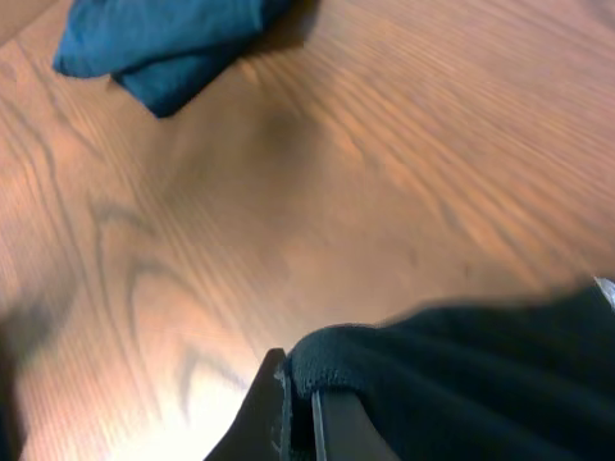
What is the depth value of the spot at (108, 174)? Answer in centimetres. 45.7 centimetres
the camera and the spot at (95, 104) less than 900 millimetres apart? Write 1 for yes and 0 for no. 1
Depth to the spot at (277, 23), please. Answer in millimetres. 481 millimetres
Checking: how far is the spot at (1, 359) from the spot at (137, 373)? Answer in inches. 6.3 inches
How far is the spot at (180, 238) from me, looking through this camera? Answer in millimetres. 385 millimetres
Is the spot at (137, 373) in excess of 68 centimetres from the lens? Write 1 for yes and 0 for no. 0
